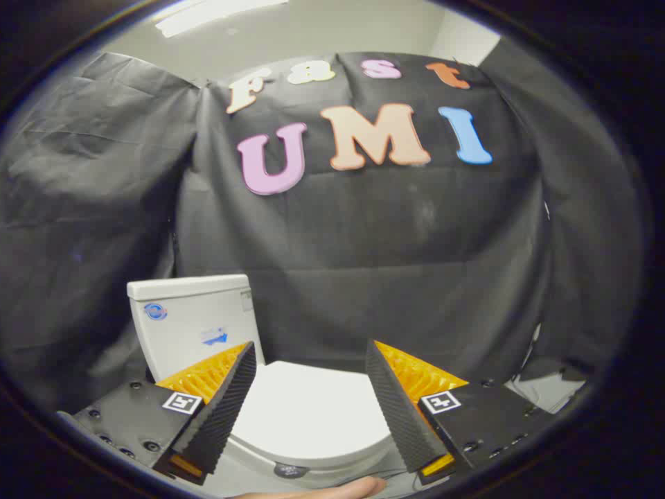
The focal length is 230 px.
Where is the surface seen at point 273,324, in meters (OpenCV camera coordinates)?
(-0.216, 0.317, 0.773)

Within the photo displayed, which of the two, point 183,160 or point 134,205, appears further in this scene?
point 183,160

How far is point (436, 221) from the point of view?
0.716m

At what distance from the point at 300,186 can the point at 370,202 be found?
0.848ft

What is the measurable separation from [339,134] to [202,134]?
2.305 feet

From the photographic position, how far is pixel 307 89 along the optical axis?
0.768 m

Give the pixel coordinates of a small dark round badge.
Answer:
[290, 470]

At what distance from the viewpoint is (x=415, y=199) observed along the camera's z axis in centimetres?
72.3

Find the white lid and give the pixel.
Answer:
(309, 412)

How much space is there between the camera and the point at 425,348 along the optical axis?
0.683 metres

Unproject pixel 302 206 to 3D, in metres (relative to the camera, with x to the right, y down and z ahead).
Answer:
(-0.105, -0.176, 0.785)

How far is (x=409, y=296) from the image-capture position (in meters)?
0.719

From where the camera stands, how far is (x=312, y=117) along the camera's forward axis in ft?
2.488

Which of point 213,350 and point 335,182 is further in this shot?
point 335,182

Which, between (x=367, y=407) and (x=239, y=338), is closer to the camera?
(x=367, y=407)

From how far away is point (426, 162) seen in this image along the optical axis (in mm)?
704

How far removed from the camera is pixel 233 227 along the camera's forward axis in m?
0.829

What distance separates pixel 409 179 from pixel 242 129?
0.760 meters

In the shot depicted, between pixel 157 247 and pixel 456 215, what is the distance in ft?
3.736
